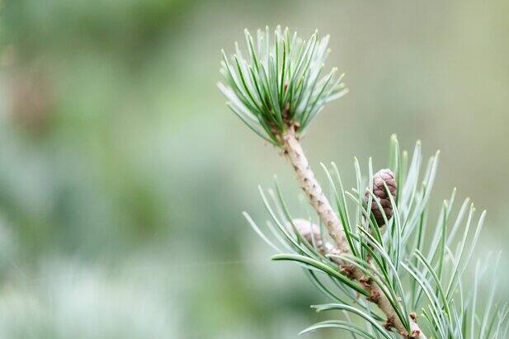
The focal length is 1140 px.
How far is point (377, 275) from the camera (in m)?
0.45
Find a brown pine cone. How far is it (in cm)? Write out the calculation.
Position in the image: (382, 195)
Endpoints: (379, 226), (384, 169)
Span in the image = sqrt((384 - 379)^2 + (226 - 169)^2) = 57 px
True span: about 2.3 cm
Depth = focal length * true span / span in the image = 1140 * 2.3 / 57 = 46.0 cm
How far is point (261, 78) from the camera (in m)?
0.47
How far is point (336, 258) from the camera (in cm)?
45.7
